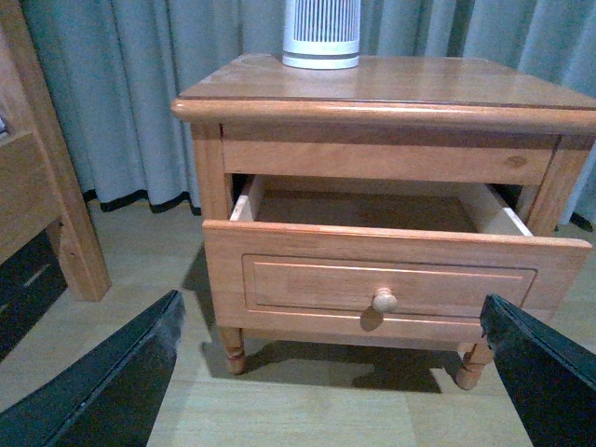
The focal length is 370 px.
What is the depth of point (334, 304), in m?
0.41
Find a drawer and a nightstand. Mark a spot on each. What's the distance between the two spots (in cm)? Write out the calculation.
Drawer: at (303, 255), depth ~ 38.1 cm
Nightstand: at (369, 232), depth ~ 36.3 cm
Gap across the image ~ 6.9 cm
Depth gap = 38.1 - 36.3 = 1.8 cm
Straight-line distance = sqrt(gap across the image**2 + depth gap**2) = sqrt(6.9**2 + 1.8**2) = 7.1 cm
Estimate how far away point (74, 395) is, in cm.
6.3
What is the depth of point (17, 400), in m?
0.63
